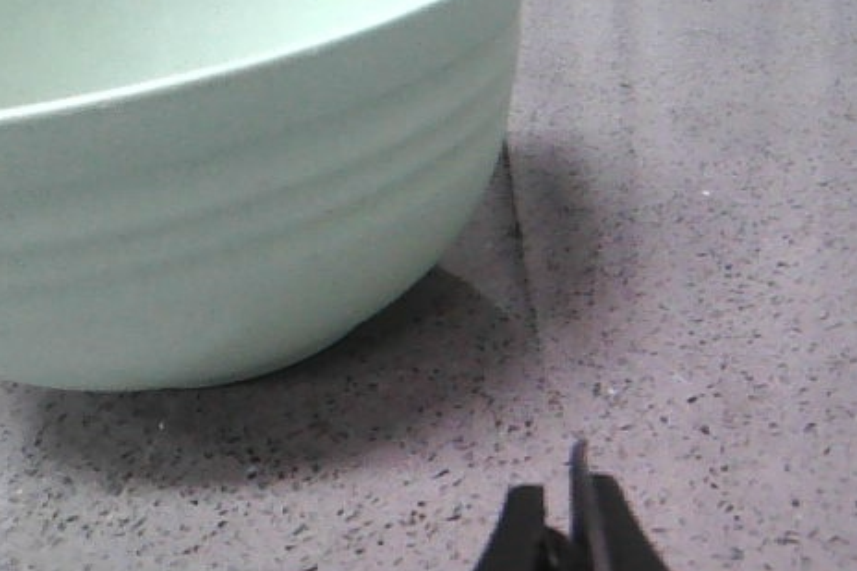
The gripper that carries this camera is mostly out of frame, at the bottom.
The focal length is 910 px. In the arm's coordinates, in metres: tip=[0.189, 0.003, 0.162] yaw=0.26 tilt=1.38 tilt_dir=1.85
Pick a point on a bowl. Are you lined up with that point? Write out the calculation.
Bowl: pixel (235, 106)
Spot straight below the gripper: below the picture
Error right in the picture ≈ -0.051 m
Error up in the picture ≈ 0.068 m
Picture right, in the arm's axes = (cos(yaw), sin(yaw)) = (cos(0.26), sin(0.26)) = (0.966, 0.257)
Picture up, in the arm's axes = (-sin(yaw), cos(yaw)) = (-0.257, 0.966)
Move = error right * picture right + error up * picture up = -0.051 * (0.966, 0.257) + 0.068 * (-0.257, 0.966) = (-0.067, 0.053) m
Goal = tip + move = (0.189, 0.003) + (-0.067, 0.053) = (0.122, 0.056) m
Distance to move = sqrt((-0.067)^2 + 0.053^2) = 0.085 m
Lined up (within 0.02 m)? 0.085 >= 0.02, so no
